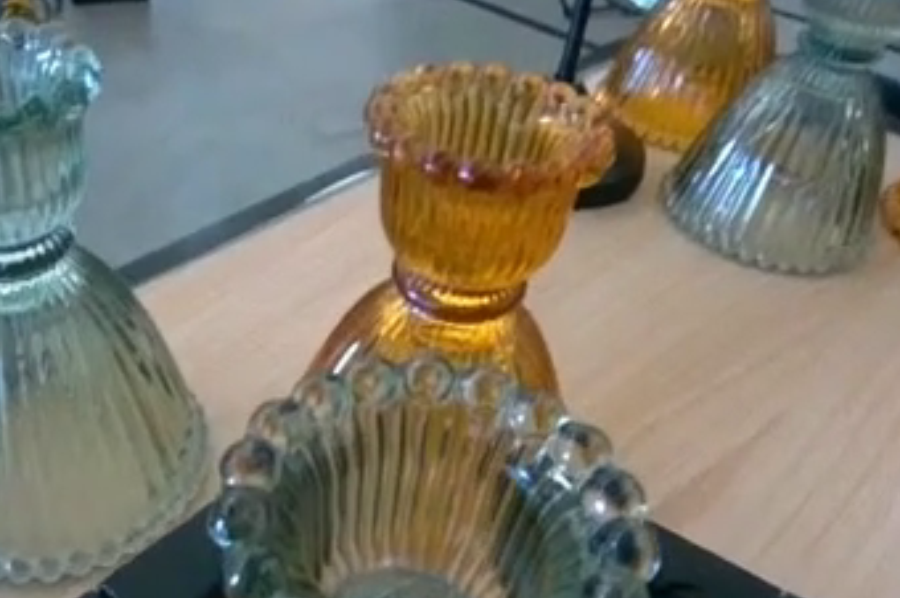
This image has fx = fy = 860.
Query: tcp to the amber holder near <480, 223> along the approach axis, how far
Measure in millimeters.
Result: 30 millimeters
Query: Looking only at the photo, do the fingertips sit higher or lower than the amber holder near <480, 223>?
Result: lower
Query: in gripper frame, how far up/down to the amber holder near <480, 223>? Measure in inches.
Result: up by 1.3 inches
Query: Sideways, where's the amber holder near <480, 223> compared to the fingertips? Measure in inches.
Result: right by 0.5 inches
